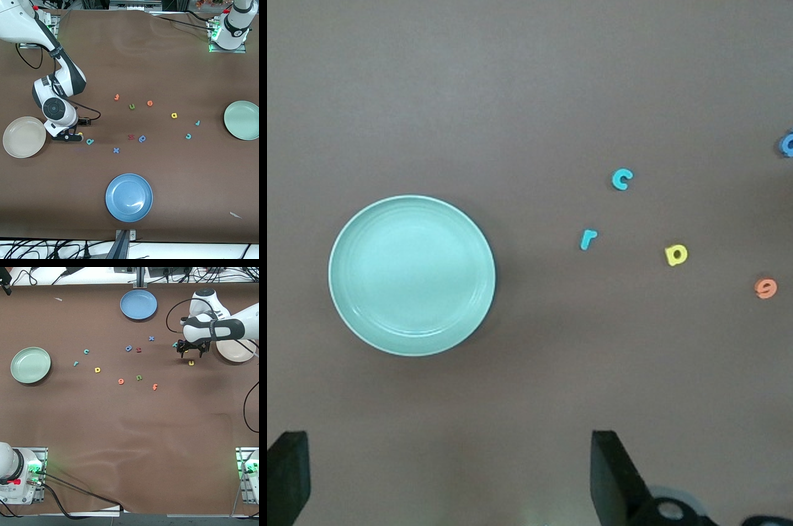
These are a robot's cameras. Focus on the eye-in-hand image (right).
<question>lateral offset of the green plate @ (410,275) from the gripper fingers? Use centimetres. Use signs: + is left.</question>
<answer>7.8</answer>
<question>Guess how far the green plate @ (410,275) is from the lens. Use centimetres.</question>
<answer>58.8</answer>
